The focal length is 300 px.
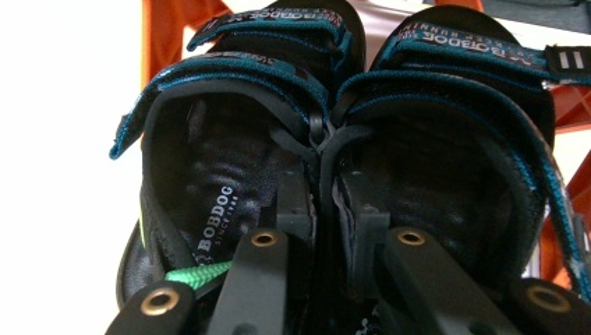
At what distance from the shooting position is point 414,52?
0.099 metres

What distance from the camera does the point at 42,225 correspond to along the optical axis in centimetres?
18.4

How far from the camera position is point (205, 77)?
9.6 cm

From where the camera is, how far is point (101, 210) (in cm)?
18.9

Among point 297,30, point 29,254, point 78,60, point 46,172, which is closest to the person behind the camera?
point 297,30

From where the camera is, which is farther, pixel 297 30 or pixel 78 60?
pixel 78 60

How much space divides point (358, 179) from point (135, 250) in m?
0.092

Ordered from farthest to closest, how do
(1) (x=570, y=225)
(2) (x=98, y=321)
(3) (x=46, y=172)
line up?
(3) (x=46, y=172), (2) (x=98, y=321), (1) (x=570, y=225)

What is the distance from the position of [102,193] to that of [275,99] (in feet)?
0.526

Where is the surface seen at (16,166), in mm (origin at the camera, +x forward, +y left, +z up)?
(209, 194, 0)

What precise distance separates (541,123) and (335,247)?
76mm

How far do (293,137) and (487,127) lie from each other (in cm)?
5.8

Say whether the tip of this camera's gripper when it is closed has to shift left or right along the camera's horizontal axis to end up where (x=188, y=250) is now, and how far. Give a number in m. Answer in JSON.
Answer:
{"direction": "left", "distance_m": 0.042}

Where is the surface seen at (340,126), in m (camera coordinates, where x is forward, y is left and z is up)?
(0.100, -0.015, 0.013)

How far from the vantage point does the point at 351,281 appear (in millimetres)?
77

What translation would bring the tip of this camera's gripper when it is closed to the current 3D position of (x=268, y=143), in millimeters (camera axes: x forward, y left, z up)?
(14, 20, 17)

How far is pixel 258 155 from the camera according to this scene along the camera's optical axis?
126mm

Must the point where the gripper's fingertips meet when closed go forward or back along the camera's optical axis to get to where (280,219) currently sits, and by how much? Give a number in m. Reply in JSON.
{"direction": "back", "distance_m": 0.037}

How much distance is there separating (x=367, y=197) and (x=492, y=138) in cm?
4.3

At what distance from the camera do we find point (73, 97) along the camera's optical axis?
0.805 feet

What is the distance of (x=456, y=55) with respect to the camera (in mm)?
93

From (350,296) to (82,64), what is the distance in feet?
0.999

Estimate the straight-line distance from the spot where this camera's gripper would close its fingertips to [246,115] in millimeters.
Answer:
45

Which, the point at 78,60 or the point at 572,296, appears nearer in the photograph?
the point at 572,296

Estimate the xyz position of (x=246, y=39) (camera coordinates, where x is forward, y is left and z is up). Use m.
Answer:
(0.125, 0.020, 0.053)

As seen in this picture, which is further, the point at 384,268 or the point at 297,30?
the point at 297,30

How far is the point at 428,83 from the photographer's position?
0.091m
